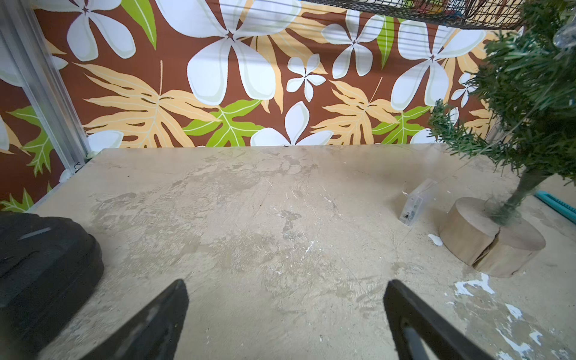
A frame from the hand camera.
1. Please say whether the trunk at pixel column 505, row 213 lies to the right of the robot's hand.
yes
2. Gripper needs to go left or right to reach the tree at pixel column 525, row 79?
right
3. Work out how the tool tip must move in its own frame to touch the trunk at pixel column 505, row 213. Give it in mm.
277 millimetres to the right, 65 millimetres down, 146 millimetres forward
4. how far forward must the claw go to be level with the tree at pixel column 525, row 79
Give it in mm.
136 millimetres
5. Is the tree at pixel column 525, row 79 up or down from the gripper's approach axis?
up
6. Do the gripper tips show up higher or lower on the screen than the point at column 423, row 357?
higher
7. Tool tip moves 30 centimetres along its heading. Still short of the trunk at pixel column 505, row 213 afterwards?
no
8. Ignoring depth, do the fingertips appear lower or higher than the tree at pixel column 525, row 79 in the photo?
lower
